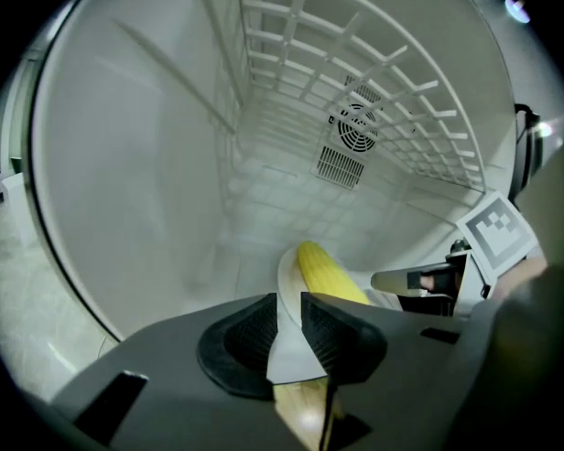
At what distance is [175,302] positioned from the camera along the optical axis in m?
0.098

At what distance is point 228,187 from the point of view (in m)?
0.206

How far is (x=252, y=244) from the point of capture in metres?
0.246

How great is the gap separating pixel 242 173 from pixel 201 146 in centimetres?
9.5

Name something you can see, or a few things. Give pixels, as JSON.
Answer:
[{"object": "wire shelf", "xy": [357, 48]}, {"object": "white plate", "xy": [287, 269]}, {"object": "fridge", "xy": [129, 177]}]

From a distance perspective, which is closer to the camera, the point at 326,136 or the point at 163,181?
the point at 163,181

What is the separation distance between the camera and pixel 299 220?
246 millimetres

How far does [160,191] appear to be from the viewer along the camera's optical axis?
0.226 ft

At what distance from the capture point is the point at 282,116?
17.3 cm

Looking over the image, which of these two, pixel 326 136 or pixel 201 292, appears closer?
pixel 201 292

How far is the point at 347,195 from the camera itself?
238 millimetres

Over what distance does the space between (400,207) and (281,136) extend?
278 millimetres

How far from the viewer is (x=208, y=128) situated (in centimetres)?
10.6

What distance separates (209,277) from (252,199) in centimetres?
13.2

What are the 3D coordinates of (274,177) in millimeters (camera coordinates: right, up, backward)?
(-12, 75, -211)

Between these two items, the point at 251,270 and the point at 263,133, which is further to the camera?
the point at 251,270

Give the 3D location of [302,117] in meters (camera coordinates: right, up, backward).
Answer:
(0.029, 0.156, -0.169)

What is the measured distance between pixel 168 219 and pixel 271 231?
175 mm
